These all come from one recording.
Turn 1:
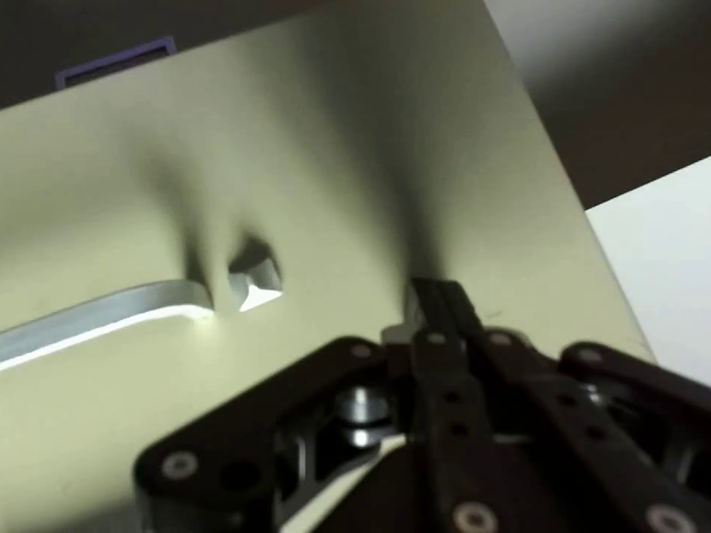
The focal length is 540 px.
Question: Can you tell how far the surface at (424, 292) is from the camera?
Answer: 15.7 centimetres

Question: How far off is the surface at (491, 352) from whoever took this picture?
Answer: 12.3 centimetres

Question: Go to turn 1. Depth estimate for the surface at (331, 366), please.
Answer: 11.3 centimetres

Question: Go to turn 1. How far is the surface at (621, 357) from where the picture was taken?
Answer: 12.2 centimetres

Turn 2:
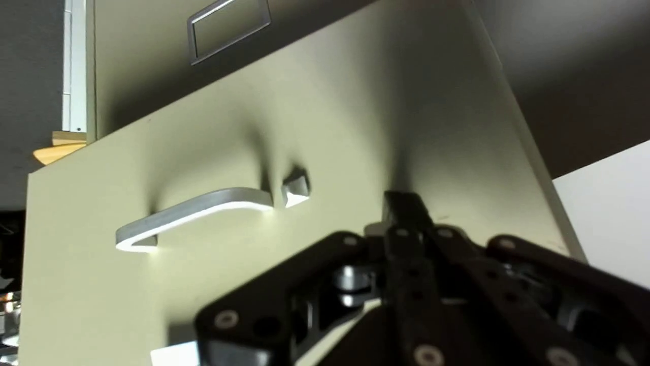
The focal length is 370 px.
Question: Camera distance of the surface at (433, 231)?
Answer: 13.0 centimetres

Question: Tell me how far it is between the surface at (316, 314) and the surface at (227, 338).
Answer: 3.4 centimetres

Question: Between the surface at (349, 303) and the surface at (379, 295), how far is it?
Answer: 1.1 centimetres

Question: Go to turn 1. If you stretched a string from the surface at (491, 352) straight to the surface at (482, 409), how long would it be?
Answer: 2.9 centimetres

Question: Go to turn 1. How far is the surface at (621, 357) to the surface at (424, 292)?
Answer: 5.3 centimetres

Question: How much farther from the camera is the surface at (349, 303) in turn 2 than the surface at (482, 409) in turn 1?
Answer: 2.7 centimetres

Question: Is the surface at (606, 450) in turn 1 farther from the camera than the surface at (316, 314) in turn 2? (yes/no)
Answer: No

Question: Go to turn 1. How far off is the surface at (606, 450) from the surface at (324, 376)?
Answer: 5.1 centimetres

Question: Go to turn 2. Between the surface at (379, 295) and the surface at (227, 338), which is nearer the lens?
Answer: The surface at (227, 338)

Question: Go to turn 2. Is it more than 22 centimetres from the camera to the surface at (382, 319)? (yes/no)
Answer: No

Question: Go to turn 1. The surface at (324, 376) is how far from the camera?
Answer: 10.9 centimetres

